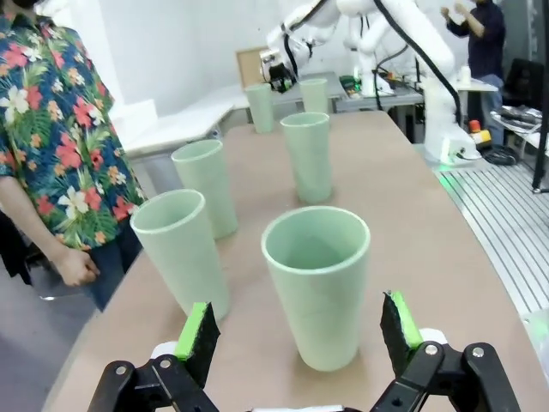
Prompt: Along the camera's depth axis, how much farther is the spot at [171, 187] than the spot at [135, 46] in centimetres? Leave out the unit.
Response: 46.1

Prompt: Give me the range from the camera to the spot at [312, 200]. Measure in centimetres. Leave out the unit.
Response: 60.7

Prompt: How far into the scene is the spot at [75, 111], counting from the camera in centimetres? Leave out the unit.
Response: 62.3

